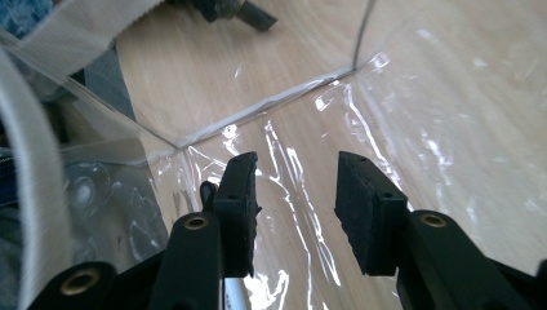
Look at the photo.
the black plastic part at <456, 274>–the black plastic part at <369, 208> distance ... 33 mm.
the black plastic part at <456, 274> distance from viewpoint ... 66 mm.
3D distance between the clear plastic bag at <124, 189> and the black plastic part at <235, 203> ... 243 mm.
